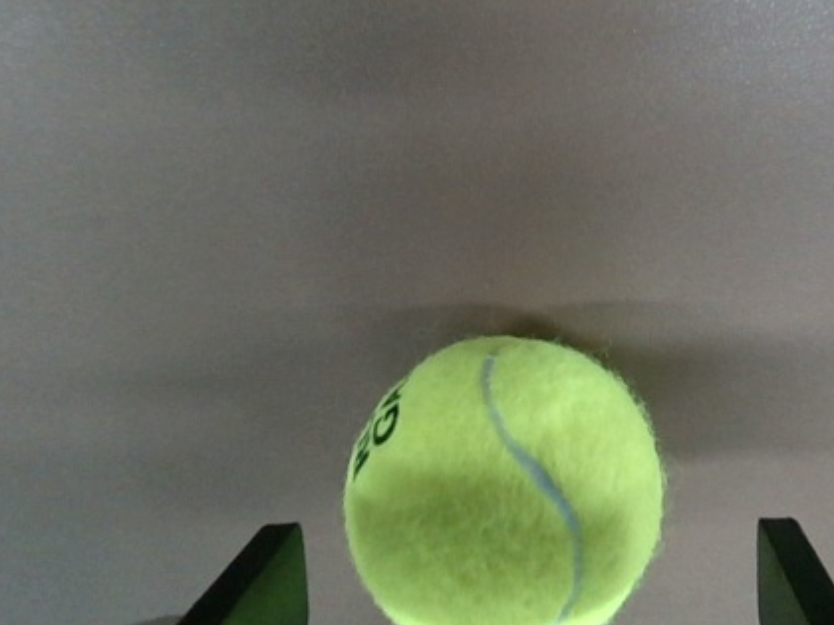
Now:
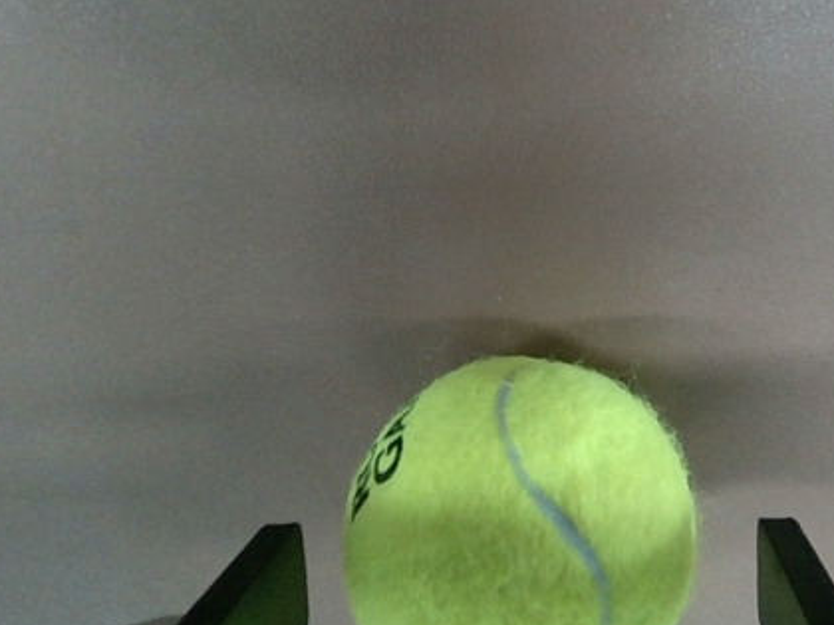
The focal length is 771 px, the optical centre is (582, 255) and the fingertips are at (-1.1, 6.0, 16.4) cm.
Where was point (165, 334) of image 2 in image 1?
[182, 320]
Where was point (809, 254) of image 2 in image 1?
[766, 244]
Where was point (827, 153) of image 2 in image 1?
[779, 153]
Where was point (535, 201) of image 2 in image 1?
[517, 197]
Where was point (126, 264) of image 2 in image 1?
[147, 257]
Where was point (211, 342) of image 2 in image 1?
[224, 327]
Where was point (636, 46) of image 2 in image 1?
[606, 58]
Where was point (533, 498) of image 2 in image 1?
[513, 453]
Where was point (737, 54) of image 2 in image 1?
[696, 64]
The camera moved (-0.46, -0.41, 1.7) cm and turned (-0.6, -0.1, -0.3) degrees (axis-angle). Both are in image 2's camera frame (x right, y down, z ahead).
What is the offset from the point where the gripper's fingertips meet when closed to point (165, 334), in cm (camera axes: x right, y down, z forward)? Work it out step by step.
Match in image 1: (182, 320)
Lens distortion: small
Without the rotation = (182, 320) rotated by (0.6, 0.1, 0.3) degrees = (184, 310)
Parallax in y = 310 - 334 = -24 px
Pixels from centre = 310 - 255 = 55 px
Depth = (focal length * move down - pixels from centre * move ahead) / parallax = (771 * (-0.41) - 55 * 1.7) / (-24) = (-316.11 - 93.5) / (-24) = -409.61 / (-24) = 17.1 cm
Right of the camera = (x - centre x) * depth / focal length = (165 - 582) * 17.1 / 771 = -9.2 cm
Down from the camera = (y - centre y) * depth / focal length = (334 - 255) * 17.1 / 771 = 1.8 cm
Offset = (right, down, depth) - fingertips = (-9.2, 1.8, 17.1) - (-1.1, 6.0, 16.4) = (-8.1, -4.2, 0.7) cm
Between the fingers? no
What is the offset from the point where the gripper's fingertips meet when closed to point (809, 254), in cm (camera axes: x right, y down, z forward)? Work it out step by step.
Match in image 1: (766, 244)
Lens distortion: small
Without the rotation = (766, 244) rotated by (0.6, 0.1, 0.3) degrees = (768, 237)
Parallax in x = 768 - 809 = -41 px
Pixels from centre = 768 - 582 = 186 px
Depth = (focal length * move right - pixels from centre * move ahead) / parallax = (771 * (-0.46) - 186 * 1.7) / (-41) = (-354.66 - 316.2) / (-41) = -670.86 / (-41) = 16.4 cm
Right of the camera = (x - centre x) * depth / focal length = (809 - 582) * 16.4 / 771 = 4.8 cm
Down from the camera = (y - centre y) * depth / focal length = (254 - 255) * 16.4 / 771 = 0.0 cm
Offset = (right, down, depth) - fingertips = (4.8, 0.0, 16.4) - (-1.1, 6.0, 16.4) = (5.9, -6.0, 0.0) cm
Between the fingers? no
